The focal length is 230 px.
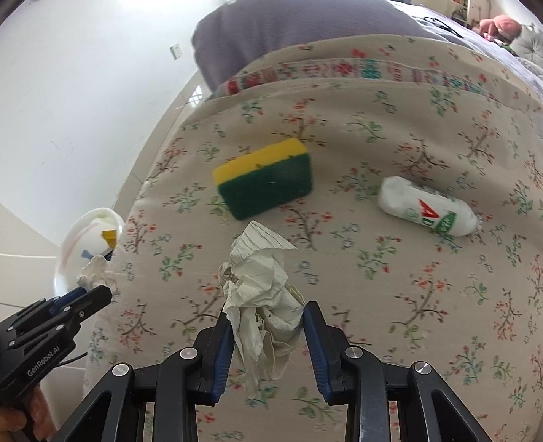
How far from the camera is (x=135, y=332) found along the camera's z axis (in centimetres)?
19.6

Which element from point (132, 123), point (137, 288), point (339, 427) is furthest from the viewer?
point (132, 123)

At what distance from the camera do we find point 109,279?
0.597 feet

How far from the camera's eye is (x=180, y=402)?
47 millimetres

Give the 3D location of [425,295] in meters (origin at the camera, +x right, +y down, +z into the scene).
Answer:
(0.140, 0.063, 0.172)

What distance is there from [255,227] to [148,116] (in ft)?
3.269

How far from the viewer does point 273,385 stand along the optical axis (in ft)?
0.514

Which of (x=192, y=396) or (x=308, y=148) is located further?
(x=308, y=148)

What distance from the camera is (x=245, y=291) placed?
104 millimetres

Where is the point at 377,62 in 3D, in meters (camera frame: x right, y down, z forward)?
(0.094, -0.147, 0.161)

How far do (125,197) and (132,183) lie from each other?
0.070 metres

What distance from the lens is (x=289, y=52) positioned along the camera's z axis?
187 mm

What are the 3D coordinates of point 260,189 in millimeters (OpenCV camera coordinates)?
(-9, -28, 209)

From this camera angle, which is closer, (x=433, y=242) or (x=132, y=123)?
(x=433, y=242)

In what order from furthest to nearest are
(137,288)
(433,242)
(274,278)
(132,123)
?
(132,123)
(137,288)
(433,242)
(274,278)

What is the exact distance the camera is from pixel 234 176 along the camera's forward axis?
0.198 metres

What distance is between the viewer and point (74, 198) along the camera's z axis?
0.509 meters

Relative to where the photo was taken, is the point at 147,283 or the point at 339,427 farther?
the point at 147,283

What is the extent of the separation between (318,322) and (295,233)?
139 mm

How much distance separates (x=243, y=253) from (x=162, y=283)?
6.06 inches

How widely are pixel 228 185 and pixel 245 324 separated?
0.127 meters

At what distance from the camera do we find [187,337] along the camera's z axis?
18.8cm

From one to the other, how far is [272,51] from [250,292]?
236 millimetres
